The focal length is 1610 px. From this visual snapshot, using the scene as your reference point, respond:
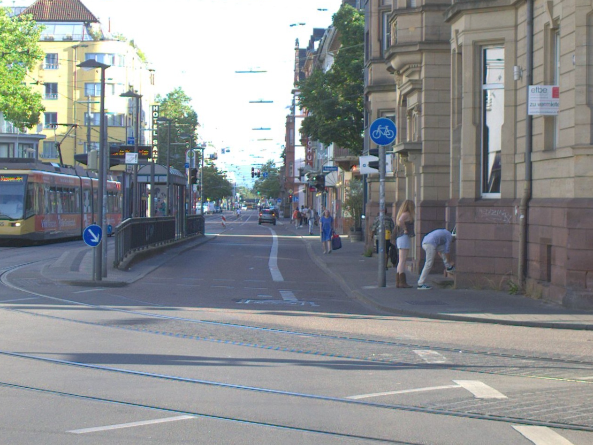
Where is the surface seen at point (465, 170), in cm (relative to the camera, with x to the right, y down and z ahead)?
(344, -106, 3289)

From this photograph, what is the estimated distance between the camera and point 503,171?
33.7 metres

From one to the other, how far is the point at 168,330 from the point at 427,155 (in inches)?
821

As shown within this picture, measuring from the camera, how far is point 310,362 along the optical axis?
1594cm

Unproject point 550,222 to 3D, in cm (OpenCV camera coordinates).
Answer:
(447, 0, 2857)

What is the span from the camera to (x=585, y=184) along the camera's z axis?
25969 mm

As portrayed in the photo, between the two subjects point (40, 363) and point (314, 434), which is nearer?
point (314, 434)

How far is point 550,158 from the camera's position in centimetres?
2895

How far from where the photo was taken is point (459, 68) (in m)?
38.8

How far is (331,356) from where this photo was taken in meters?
16.5

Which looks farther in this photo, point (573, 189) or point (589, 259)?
point (573, 189)

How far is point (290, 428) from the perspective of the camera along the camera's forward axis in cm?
1115

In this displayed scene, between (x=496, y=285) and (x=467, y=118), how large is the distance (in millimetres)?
3916

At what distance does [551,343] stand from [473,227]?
1265cm

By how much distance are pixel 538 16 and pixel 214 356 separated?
50.3 ft

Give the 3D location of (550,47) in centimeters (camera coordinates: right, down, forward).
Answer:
(456, -312, 2909)

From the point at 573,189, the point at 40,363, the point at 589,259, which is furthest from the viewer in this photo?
the point at 573,189

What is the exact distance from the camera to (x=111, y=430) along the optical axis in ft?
35.3

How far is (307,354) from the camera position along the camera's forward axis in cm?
1680

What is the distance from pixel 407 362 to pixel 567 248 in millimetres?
11388

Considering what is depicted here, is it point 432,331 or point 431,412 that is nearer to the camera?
point 431,412

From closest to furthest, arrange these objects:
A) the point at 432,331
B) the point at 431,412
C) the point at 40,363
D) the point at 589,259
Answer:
the point at 431,412 < the point at 40,363 < the point at 432,331 < the point at 589,259

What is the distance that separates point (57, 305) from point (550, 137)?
32.9 ft
